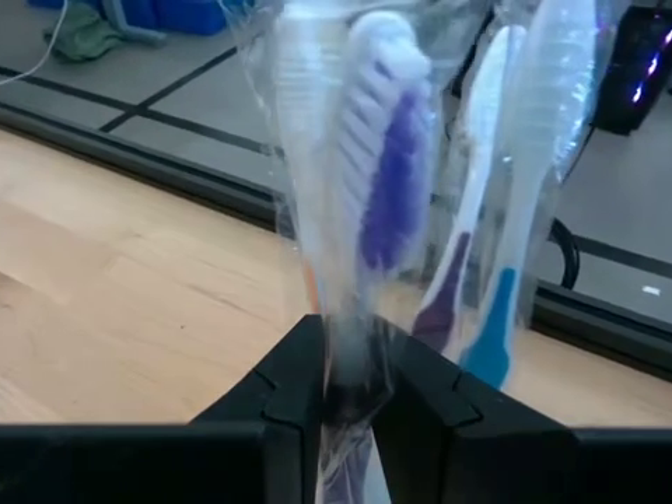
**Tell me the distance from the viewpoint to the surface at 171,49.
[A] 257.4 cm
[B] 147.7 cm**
[A] 257.4 cm

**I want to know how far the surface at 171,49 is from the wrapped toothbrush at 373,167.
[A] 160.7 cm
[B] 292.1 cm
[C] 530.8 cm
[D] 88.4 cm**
[B] 292.1 cm

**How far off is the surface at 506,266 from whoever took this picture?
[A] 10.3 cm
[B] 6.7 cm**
[A] 10.3 cm

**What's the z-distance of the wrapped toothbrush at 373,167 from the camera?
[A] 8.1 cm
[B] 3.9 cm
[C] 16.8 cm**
[A] 8.1 cm

